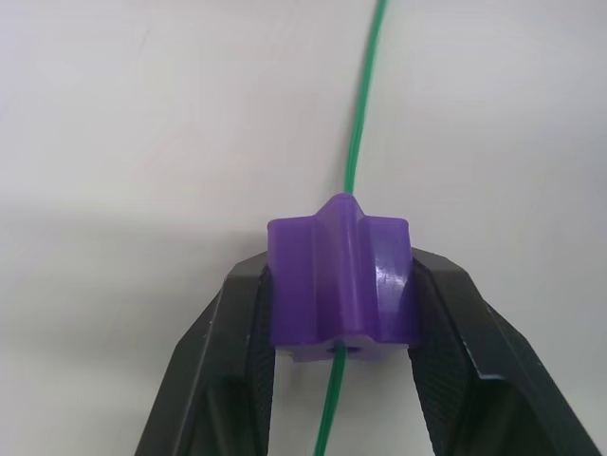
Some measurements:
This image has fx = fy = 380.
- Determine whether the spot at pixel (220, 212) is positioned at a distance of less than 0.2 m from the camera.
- Yes.
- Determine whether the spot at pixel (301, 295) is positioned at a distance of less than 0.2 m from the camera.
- Yes.
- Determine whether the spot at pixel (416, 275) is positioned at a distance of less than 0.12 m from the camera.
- Yes.
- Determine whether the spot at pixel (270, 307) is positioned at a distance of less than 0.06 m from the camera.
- No.
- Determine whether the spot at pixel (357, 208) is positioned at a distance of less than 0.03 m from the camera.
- No.
